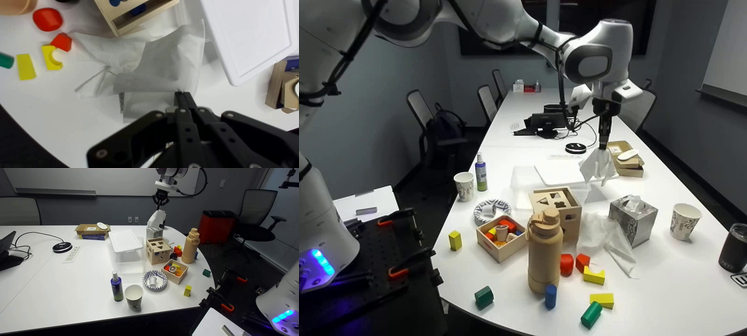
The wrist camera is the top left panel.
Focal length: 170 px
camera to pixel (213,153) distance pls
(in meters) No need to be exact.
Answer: 0.09 meters
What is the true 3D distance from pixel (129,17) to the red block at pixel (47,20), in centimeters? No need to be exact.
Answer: 18 centimeters
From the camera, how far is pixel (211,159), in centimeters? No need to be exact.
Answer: 8 centimeters
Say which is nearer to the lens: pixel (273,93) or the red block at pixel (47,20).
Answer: The red block at pixel (47,20)
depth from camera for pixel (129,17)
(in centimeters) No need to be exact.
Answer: 40 centimeters
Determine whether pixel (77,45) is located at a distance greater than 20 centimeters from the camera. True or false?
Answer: True
